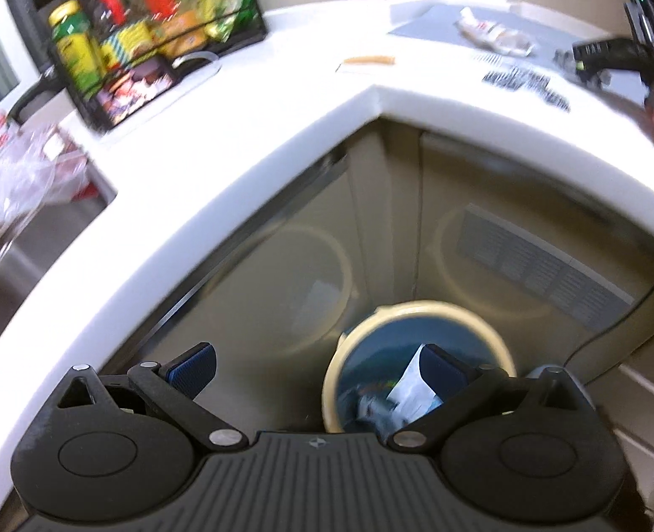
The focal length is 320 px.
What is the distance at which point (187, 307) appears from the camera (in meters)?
0.24

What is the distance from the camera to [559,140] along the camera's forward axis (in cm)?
18.3

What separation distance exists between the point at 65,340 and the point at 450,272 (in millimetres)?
472

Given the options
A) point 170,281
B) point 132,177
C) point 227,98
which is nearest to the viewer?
point 170,281

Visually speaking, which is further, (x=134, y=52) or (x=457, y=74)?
(x=134, y=52)

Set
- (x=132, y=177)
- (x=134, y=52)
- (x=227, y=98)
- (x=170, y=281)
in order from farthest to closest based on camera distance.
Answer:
(x=134, y=52), (x=227, y=98), (x=132, y=177), (x=170, y=281)

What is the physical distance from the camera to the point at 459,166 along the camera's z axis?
304 millimetres

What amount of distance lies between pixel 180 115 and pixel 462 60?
336 millimetres

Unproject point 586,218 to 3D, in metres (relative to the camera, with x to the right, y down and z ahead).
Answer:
(0.251, -0.046, 0.222)

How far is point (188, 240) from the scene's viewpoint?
201mm

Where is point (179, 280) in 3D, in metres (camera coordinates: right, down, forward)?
(-0.106, 0.010, 0.208)

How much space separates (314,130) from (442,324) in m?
0.38

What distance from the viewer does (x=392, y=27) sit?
1.319 ft

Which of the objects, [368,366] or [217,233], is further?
[368,366]

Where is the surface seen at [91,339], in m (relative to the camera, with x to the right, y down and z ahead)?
(-0.159, 0.049, 0.164)

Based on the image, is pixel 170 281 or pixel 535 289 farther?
pixel 535 289

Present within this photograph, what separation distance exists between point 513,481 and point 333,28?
0.65 meters

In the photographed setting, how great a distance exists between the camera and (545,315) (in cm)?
35.3

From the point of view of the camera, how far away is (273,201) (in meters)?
0.26

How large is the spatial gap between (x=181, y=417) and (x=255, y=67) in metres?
0.48

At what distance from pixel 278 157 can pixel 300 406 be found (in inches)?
17.14

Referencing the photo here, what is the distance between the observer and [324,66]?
0.32 meters

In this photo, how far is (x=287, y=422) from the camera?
0.50 m
